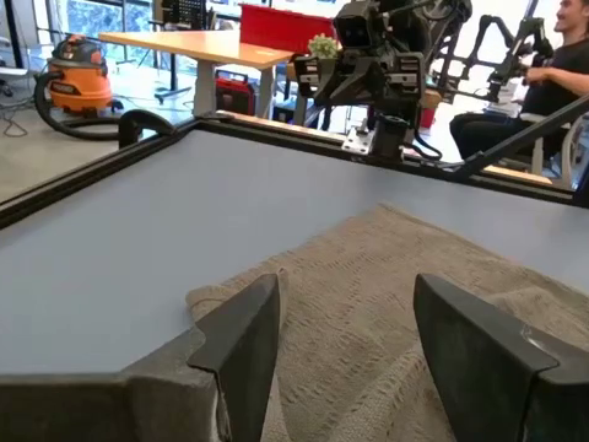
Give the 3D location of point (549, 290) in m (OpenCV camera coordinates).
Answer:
(0.279, 0.076, 0.421)

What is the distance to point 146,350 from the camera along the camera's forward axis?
0.997 feet

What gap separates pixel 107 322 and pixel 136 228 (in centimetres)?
15.3

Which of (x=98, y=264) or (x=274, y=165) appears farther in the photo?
(x=274, y=165)

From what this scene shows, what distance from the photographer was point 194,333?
72 millimetres

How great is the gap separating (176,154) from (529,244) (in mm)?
566

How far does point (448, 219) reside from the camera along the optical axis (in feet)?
1.927

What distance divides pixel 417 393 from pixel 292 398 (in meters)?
0.091

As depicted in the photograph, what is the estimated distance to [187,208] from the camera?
51.3 centimetres

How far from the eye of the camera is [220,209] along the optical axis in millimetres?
521

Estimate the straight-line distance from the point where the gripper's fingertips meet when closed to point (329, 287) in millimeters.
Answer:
285

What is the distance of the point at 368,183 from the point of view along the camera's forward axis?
2.203 feet

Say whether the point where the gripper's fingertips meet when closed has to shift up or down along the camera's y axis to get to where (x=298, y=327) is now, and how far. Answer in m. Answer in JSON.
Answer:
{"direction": "down", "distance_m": 0.069}

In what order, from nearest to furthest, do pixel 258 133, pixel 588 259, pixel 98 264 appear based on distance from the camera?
pixel 98 264 → pixel 588 259 → pixel 258 133

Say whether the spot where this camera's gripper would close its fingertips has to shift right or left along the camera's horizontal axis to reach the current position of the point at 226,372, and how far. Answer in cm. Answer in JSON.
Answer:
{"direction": "left", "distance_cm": 2.5}

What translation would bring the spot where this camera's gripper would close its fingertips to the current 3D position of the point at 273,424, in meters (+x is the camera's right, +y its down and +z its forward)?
(-0.028, 0.109, 0.142)

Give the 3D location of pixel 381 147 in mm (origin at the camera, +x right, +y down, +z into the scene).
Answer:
(166, -140, 756)

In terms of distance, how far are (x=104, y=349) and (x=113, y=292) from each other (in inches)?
2.65

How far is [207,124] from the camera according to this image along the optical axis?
2.775ft

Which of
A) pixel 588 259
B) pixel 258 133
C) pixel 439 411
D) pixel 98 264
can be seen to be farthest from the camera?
pixel 258 133

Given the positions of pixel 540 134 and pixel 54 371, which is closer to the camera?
pixel 54 371

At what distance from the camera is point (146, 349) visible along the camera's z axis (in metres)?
0.305

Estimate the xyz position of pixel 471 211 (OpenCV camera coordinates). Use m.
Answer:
(0.286, -0.015, 0.628)

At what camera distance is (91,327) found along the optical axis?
1.040ft

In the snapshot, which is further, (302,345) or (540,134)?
(540,134)

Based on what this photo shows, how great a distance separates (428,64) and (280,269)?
0.333 meters

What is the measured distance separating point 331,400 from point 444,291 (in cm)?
21.2
